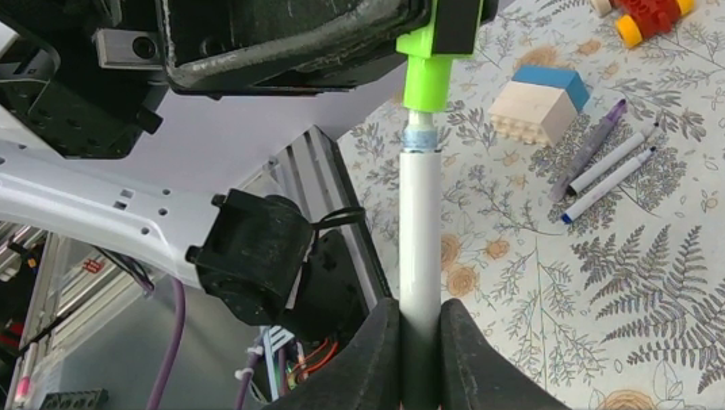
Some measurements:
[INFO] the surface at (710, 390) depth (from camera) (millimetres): 308
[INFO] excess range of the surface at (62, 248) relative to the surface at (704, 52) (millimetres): 623
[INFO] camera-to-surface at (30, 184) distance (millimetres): 437
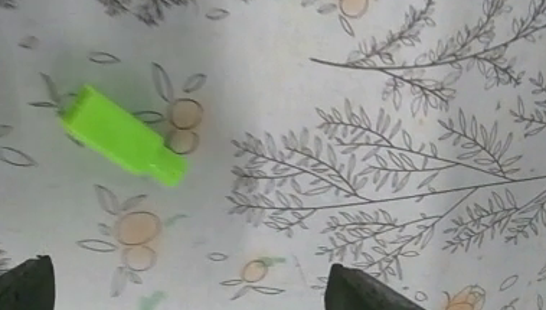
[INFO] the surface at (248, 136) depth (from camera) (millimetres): 185
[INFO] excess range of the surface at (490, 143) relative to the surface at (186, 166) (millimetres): 42
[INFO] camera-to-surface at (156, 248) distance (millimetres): 184
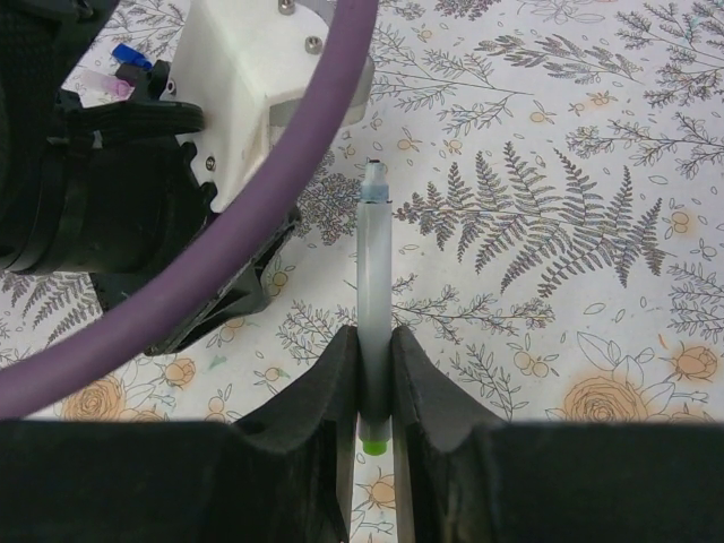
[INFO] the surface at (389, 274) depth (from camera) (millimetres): 129
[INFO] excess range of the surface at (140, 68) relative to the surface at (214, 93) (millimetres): 211
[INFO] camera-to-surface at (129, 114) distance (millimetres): 174
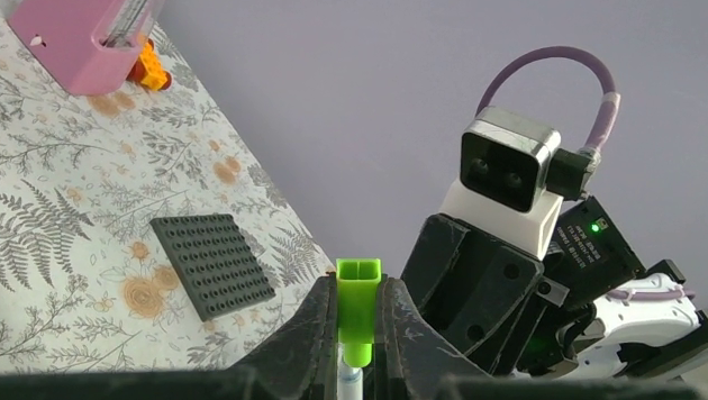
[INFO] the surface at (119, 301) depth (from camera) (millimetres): 447
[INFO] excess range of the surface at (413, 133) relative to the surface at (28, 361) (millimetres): 439
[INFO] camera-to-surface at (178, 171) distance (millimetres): 634
